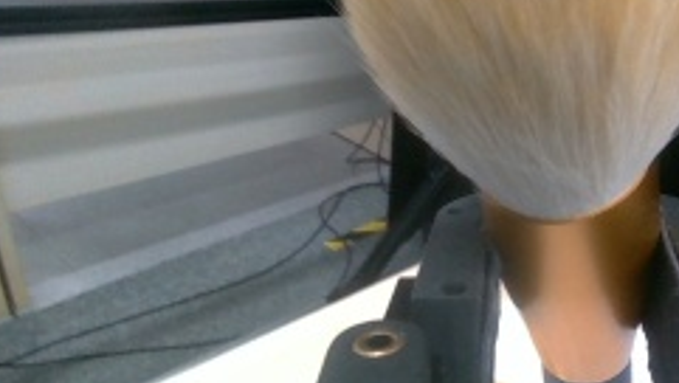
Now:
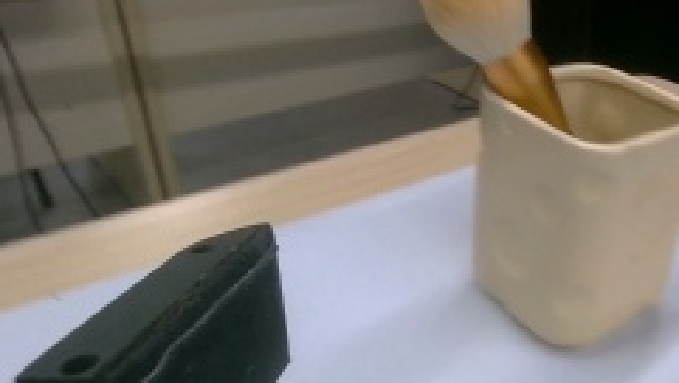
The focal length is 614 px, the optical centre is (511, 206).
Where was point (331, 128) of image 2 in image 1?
[211, 184]
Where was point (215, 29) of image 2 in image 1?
[70, 94]
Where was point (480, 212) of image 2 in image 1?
out of view
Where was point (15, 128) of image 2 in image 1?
out of view
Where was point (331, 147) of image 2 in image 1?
[210, 208]
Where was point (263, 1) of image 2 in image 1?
[130, 63]
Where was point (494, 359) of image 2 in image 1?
out of view
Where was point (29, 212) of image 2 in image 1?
out of view
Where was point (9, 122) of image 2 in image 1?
out of view
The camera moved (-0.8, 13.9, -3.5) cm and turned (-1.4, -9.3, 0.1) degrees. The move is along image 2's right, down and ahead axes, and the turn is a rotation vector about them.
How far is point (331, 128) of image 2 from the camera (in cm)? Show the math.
In image 1: (211, 184)
Lens distortion: small
Corrected for the turn = (211, 184) rotated by (1.4, 9.3, -0.1) degrees = (326, 171)
Parallax in y = 171 - 128 = 43 px
Pixels from centre = 171 - 206 = -35 px
Depth = (focal length * move down - pixels from centre * move ahead) / parallax = (614 * 13.9 - (-35) * (-3.5)) / 43 = (8534.6 - 122.5) / 43 = 8412.1 / 43 = 195.6 cm
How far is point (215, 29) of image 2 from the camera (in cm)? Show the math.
In image 1: (70, 94)
Lens distortion: small
Corrected for the turn = (70, 94) rotated by (1.4, 9.3, -0.1) degrees = (205, 90)
Parallax in y = 90 - 29 = 61 px
Pixels from centre = 90 - 206 = -116 px
Depth = (focal length * move down - pixels from centre * move ahead) / parallax = (614 * 13.9 - (-116) * (-3.5)) / 61 = (8534.6 - 406) / 61 = 8128.6 / 61 = 133.3 cm
